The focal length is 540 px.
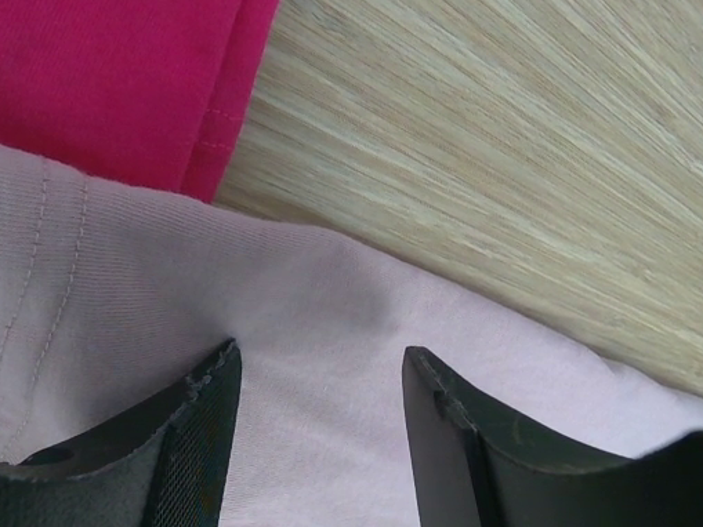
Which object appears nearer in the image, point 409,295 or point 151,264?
point 151,264

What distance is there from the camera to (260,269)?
13.3 cm

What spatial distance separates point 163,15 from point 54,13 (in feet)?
0.061

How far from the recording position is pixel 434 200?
0.164 meters

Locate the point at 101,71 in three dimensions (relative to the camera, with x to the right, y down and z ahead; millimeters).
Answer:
(-46, -36, 100)

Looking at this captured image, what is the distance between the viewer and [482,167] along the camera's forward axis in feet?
0.554

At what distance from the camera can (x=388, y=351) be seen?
0.172 metres

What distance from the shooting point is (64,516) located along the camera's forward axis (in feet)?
0.156

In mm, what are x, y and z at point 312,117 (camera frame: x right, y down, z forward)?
(-10, -37, 139)

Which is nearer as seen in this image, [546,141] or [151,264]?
[151,264]

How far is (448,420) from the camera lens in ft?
0.313

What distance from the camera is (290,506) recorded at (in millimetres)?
178

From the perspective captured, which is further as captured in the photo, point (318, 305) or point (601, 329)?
point (601, 329)

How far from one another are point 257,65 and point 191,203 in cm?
3.3

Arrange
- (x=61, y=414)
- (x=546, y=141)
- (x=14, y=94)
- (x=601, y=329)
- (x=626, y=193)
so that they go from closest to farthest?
1. (x=14, y=94)
2. (x=61, y=414)
3. (x=546, y=141)
4. (x=626, y=193)
5. (x=601, y=329)

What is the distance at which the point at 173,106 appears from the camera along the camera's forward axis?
108 mm

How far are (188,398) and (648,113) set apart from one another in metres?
0.181

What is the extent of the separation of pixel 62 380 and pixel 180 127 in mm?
60

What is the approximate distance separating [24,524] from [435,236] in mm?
139

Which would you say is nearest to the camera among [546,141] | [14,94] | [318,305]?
[14,94]

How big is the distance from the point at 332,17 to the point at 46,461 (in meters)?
0.113

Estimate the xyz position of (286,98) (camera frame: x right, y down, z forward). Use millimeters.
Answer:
(-16, -40, 135)

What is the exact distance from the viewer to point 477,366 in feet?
0.635
